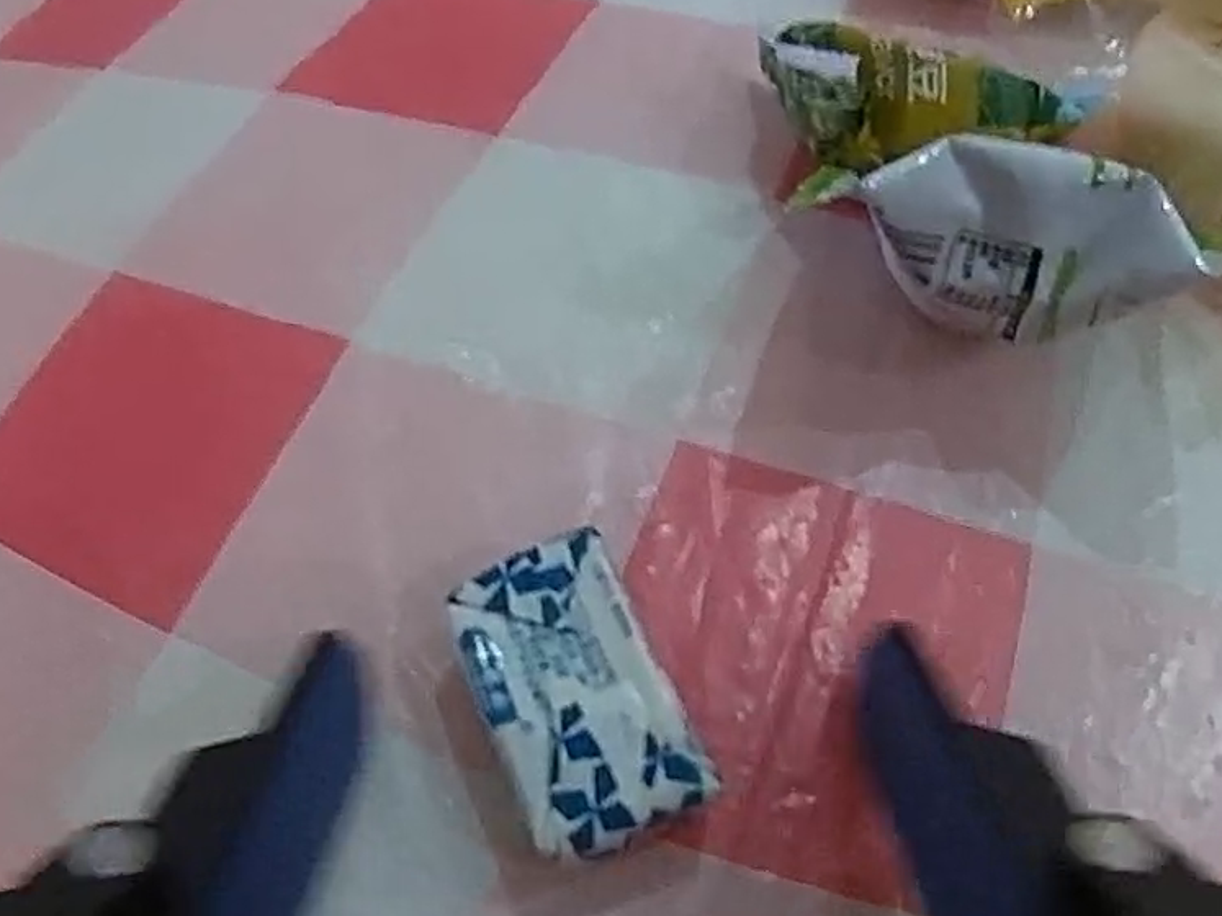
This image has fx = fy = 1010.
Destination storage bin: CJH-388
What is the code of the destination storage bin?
CJH-388
Does the small blue-and-white wrapped snack at (581, 715) or the red-checked tablecloth at (131, 409) sit farther from the camera? Answer in JSON.
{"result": "red-checked tablecloth"}
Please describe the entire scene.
A small rectangular item in a blue-and-white patterned wrapper lies on a red, pink and white checked tablecloth, between the two dark gripper fingers at the bottom of the view. Further back on the right are other wrapped items, including one in a mostly white wrapper and one in a green and yellow wrapper. The tablecloth has a shiny, plastic-like surface that reflects the light.
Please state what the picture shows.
The picture shows several small wrapped items on a checked tablecloth, with two dark gripper fingers in the foreground.
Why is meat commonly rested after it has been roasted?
Resting allows the meat to retain more of its juices when it is carved.
